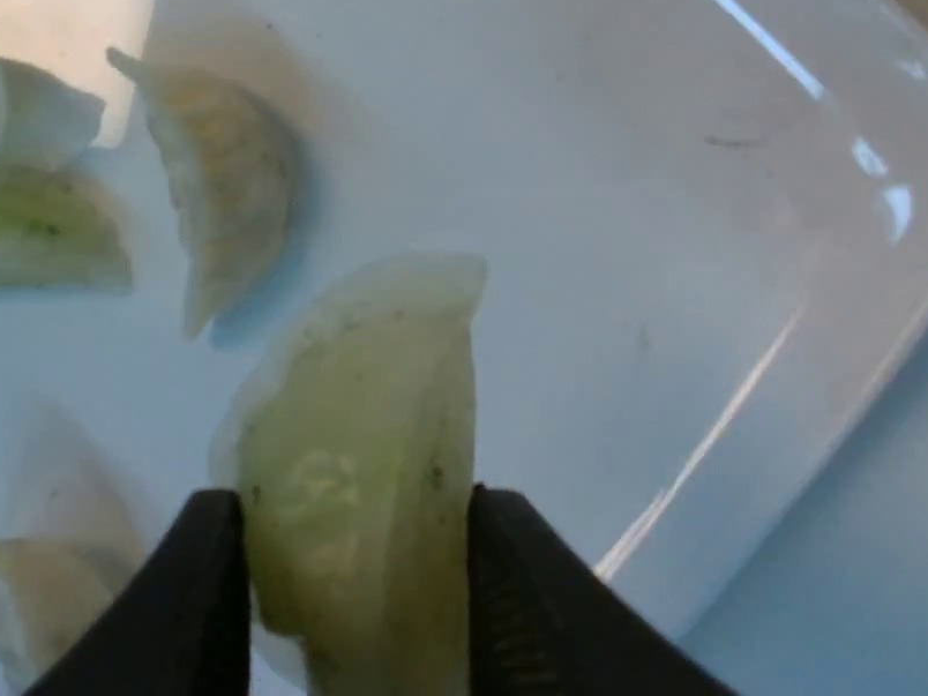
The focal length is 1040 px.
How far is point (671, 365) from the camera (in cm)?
20.7
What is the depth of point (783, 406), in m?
0.20
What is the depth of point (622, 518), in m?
0.21
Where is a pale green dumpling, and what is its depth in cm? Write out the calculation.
Position in the image: (17, 236)
Endpoints: (17, 167), (21, 288)
Apparent size = √((21 − 17)² + (288 − 167)²) = 121 px
True size ≈ 2.6 cm
Depth = focal length × true size ÷ apparent size = 1040 × 2.6 ÷ 121 = 22.3 cm
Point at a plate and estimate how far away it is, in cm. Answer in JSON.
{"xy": [607, 91], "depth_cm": 20.9}
